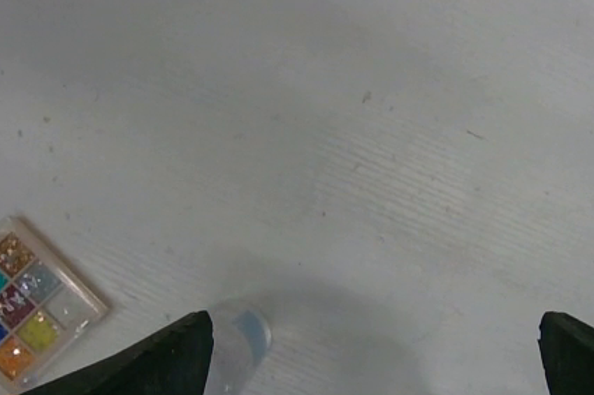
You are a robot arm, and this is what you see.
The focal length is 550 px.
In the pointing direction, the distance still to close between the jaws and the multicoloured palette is 3.3 inches.
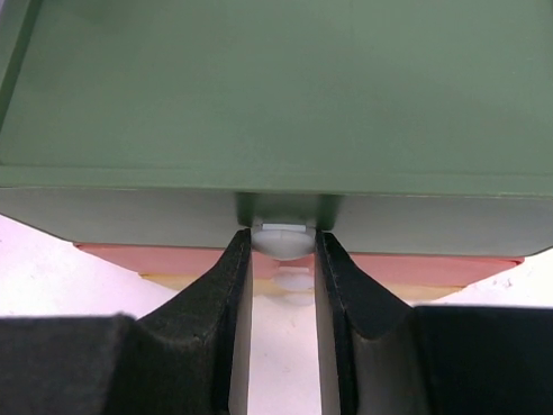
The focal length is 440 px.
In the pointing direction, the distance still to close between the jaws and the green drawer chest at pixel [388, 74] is 0.8 inches.
